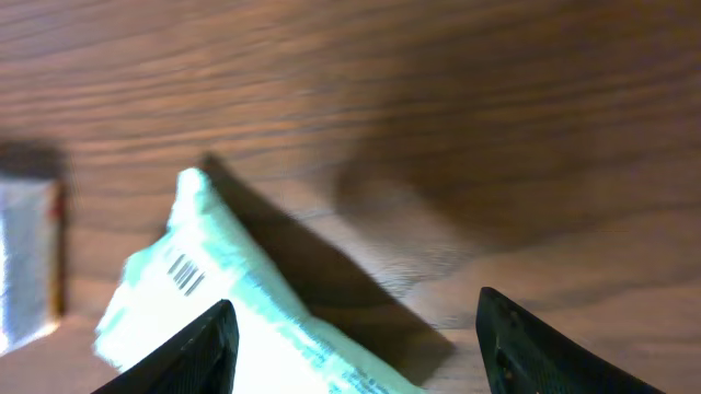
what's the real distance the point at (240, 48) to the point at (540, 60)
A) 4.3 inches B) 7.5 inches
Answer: A)
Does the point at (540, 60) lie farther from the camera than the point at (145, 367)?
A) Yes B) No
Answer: A)
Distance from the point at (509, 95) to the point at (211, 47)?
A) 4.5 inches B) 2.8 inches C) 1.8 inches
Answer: A)
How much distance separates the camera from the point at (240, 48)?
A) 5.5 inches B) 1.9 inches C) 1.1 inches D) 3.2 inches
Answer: A)
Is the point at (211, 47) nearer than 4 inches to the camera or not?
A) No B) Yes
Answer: A)
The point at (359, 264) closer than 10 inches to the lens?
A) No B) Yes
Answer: B)
